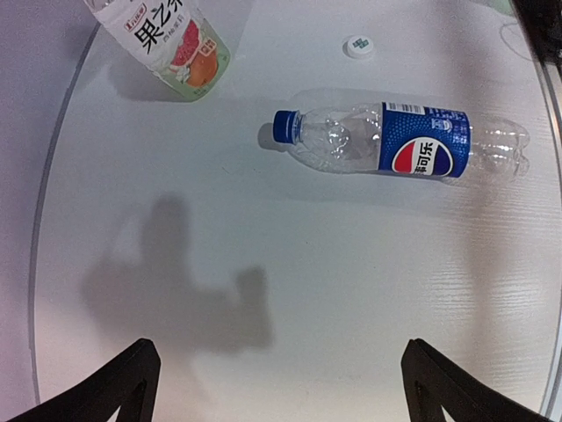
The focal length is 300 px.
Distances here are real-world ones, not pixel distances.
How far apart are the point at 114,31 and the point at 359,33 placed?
263mm

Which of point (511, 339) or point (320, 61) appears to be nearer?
point (511, 339)

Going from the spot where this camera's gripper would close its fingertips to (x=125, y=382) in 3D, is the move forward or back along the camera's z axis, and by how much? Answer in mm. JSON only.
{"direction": "back", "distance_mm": 24}

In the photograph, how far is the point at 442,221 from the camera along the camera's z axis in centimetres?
25.2

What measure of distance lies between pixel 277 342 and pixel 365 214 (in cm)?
14.7

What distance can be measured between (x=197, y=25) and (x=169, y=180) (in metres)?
0.170

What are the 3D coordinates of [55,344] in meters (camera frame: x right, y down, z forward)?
(-0.335, 0.207, 0.329)

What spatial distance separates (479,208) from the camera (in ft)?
0.802

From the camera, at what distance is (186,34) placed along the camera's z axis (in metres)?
0.243

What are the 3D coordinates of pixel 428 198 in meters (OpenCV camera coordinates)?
(0.142, -0.007, 0.258)

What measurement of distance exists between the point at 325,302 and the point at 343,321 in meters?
0.025

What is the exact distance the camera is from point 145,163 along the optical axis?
0.336 m

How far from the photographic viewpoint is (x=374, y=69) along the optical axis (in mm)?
292

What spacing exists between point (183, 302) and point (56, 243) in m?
0.242

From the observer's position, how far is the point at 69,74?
16.93 inches

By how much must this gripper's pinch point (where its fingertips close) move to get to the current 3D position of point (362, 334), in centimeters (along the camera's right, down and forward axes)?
(7.6, 6.5, 15.8)

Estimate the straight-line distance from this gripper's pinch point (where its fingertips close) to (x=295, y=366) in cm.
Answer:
19.4

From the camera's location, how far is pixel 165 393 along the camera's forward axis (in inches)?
11.02

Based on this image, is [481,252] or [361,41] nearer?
[481,252]

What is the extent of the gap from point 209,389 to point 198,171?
0.777 ft

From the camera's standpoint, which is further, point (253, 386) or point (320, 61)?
point (320, 61)

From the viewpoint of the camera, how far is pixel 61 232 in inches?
14.00

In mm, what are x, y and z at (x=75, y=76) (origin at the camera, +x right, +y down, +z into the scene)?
(-371, -235, 422)

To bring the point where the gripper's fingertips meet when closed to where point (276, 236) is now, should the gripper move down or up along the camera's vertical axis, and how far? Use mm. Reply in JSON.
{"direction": "up", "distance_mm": 24}

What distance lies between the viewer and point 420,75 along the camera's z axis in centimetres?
28.0
